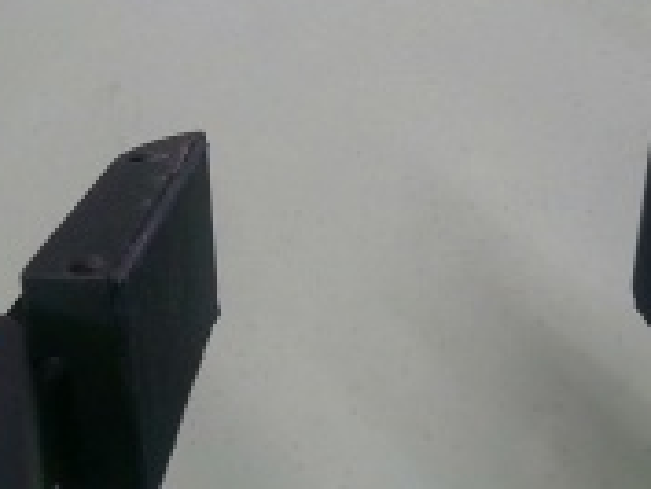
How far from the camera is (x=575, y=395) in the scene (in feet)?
0.44

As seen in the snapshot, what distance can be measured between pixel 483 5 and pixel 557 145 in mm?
46

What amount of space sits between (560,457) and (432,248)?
47 mm

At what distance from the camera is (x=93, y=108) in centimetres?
21.0

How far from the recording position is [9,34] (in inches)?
9.41

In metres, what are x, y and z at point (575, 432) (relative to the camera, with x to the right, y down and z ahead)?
(0.041, 0.031, 0.131)

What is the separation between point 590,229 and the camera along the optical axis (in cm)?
14.9

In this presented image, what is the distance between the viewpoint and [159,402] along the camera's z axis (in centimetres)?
8.5

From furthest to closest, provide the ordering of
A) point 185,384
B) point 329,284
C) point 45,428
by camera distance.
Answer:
1. point 329,284
2. point 185,384
3. point 45,428

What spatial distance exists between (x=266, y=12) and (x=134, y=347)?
0.491 ft

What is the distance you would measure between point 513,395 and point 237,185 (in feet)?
0.26

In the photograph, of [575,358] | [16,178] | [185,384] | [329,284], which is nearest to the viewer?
[185,384]

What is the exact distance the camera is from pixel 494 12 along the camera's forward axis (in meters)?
0.18

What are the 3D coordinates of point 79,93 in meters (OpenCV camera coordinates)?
(-0.065, -0.040, 0.215)

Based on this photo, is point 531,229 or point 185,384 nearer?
point 185,384

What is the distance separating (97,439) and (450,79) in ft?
0.41

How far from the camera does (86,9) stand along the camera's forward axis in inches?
9.20

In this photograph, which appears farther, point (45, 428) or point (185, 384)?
point (185, 384)

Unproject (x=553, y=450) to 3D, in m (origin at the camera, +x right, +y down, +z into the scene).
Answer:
(0.038, 0.034, 0.131)

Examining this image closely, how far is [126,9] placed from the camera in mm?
228

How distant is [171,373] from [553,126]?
0.345ft

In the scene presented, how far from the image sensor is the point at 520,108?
168 mm

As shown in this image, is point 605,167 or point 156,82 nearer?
point 605,167
